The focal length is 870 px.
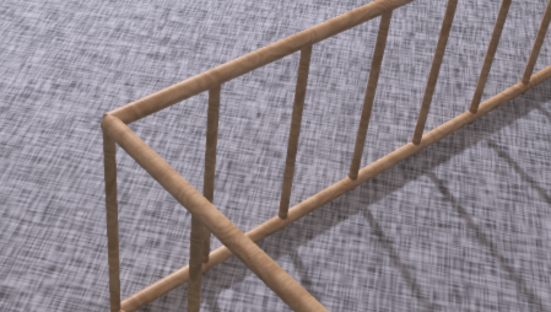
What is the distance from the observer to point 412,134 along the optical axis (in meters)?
0.48

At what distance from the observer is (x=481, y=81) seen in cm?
47.3

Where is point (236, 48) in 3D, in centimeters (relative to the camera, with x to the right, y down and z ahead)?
(-2.4, -6.5, 52.7)

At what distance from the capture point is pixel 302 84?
35.8cm

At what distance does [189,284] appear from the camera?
289 millimetres

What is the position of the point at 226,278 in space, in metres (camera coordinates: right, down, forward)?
(-0.022, 0.055, 0.387)

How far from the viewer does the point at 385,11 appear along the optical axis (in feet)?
1.21

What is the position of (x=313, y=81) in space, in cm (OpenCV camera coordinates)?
(2.2, -4.3, 50.8)

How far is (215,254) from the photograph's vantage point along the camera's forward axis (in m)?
0.39

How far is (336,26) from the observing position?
350 mm

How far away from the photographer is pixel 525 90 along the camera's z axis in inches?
20.18

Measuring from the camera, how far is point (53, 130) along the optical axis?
0.45 meters
